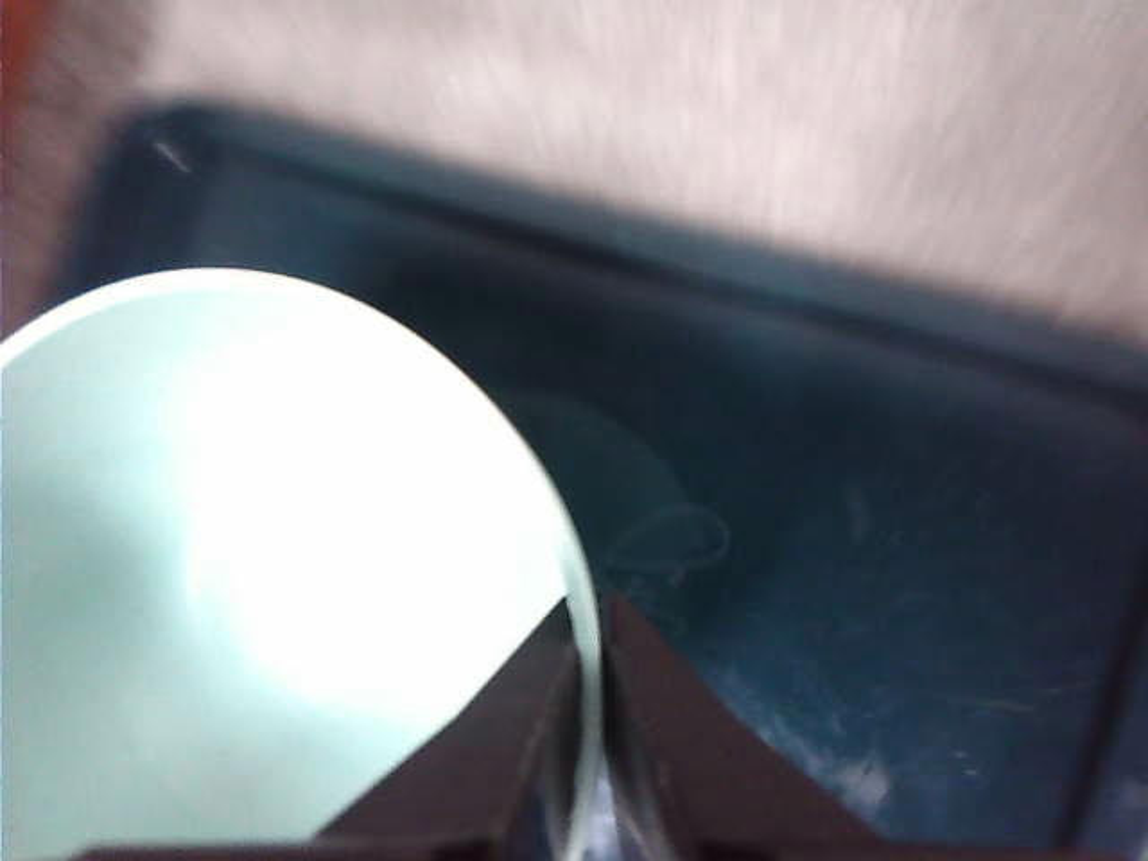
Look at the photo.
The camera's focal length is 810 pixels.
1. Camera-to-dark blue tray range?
About 16.2cm.
